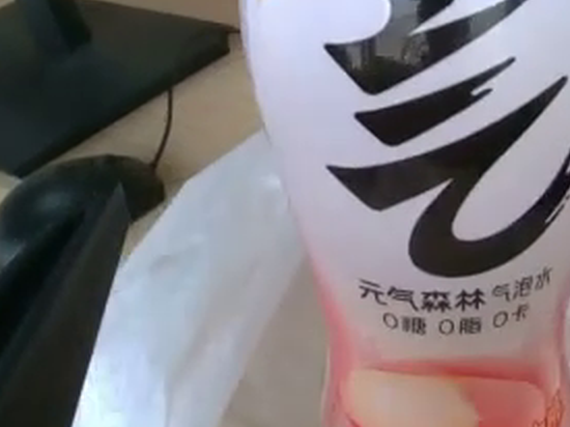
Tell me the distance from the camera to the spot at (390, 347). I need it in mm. 126
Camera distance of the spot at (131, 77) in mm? 464
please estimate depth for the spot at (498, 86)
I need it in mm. 85
